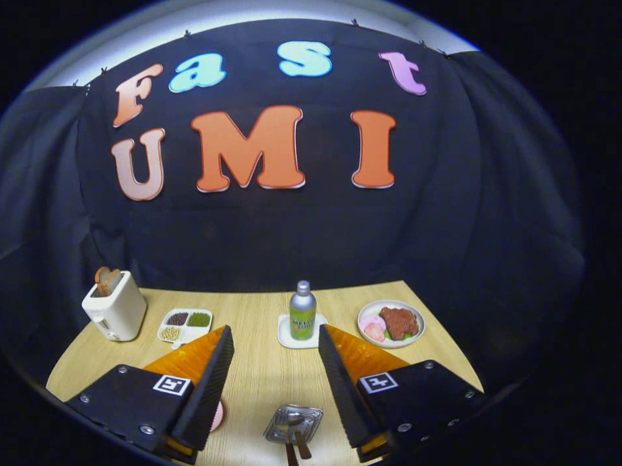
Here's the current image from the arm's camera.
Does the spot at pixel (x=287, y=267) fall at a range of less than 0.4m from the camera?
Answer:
Nope
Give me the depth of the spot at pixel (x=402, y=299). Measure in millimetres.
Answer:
642
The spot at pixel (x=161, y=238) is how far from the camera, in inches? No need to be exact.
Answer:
27
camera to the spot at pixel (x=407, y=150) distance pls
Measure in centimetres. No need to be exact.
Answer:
61
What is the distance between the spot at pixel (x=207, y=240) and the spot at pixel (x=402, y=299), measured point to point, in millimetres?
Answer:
715
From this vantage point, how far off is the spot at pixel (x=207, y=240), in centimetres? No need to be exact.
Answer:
70
